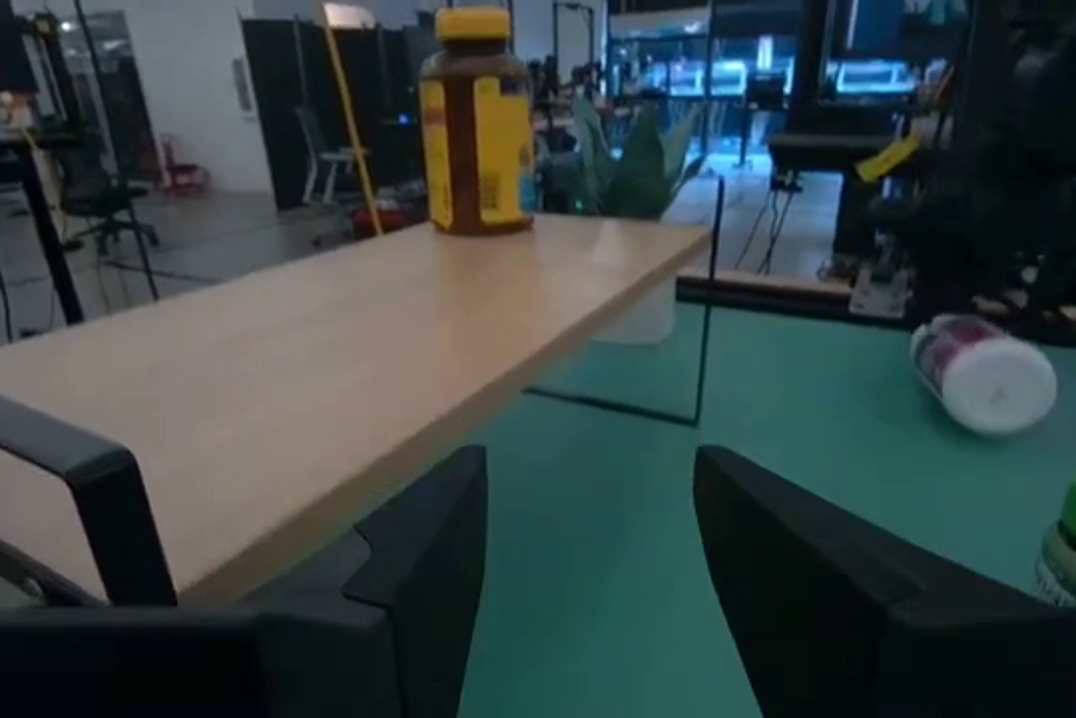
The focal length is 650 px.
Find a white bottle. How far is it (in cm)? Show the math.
Location: (987, 371)
Edges: (913, 339), (1046, 412)
Size in the image = √((1046 - 913)² + (412 - 339)²) = 152 px
Real size ≈ 10.2 cm
Depth = focal length × real size / size in the image = 650 × 10.2 / 152 = 43.6 cm
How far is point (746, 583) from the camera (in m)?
0.09
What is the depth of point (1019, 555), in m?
0.33
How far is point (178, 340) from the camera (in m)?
0.26
